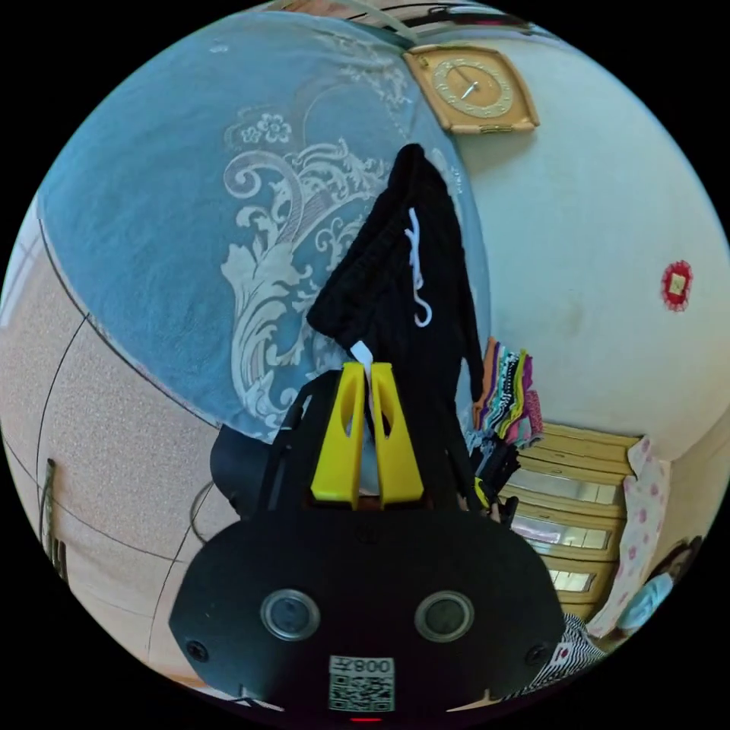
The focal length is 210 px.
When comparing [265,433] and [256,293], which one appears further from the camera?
[265,433]

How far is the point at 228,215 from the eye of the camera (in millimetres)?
213

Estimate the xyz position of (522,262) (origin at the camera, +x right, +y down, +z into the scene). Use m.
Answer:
(1.305, -0.917, 1.377)

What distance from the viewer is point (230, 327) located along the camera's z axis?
254 mm

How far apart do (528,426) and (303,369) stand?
270.2 cm

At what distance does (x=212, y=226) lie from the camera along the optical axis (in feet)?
0.660

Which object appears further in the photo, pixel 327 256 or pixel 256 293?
pixel 327 256

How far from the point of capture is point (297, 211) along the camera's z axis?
0.296 m

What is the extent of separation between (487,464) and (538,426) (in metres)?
0.781

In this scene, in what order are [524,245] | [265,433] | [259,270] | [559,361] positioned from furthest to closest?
[559,361]
[524,245]
[265,433]
[259,270]

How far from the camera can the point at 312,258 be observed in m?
0.341

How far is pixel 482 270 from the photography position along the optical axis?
1.449 m

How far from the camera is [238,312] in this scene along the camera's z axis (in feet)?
0.849

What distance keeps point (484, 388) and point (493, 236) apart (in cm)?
132.4

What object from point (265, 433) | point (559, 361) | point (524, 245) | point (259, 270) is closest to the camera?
point (259, 270)

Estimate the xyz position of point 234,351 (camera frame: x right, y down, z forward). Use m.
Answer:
(-0.185, -0.028, 0.265)

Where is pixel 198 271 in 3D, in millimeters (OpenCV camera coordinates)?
(-214, -127, 204)

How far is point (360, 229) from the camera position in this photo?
418 mm

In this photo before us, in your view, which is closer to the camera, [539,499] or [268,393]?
[268,393]

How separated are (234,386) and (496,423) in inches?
88.42

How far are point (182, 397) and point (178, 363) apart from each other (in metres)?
0.062

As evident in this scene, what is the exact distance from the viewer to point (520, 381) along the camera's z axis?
5.425 ft

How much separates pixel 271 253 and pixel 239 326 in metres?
0.123
